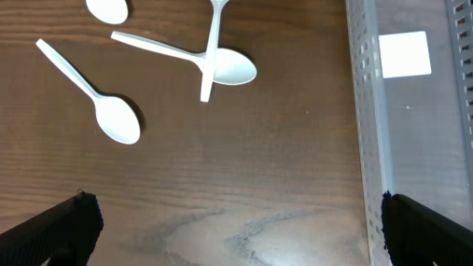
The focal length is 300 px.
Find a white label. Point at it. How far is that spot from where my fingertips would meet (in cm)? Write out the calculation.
Where the fingertips would meet: pixel (234, 210), depth: about 9.5 cm
White label: pixel (403, 54), depth: about 31.3 cm
Forward = object depth - fingertip depth = 31.3 - 9.5 = 21.8 cm
Right of the fingertips: about 17.3 cm
Down from the fingertips: about -8.4 cm
Distance = sqrt(forward^2 + right^2 + down^2) = sqrt(21.8^2 + 17.3^2 + (-8.4)^2) = 29.1 cm
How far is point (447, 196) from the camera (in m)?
0.299
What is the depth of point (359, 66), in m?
0.282
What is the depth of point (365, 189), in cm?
30.2
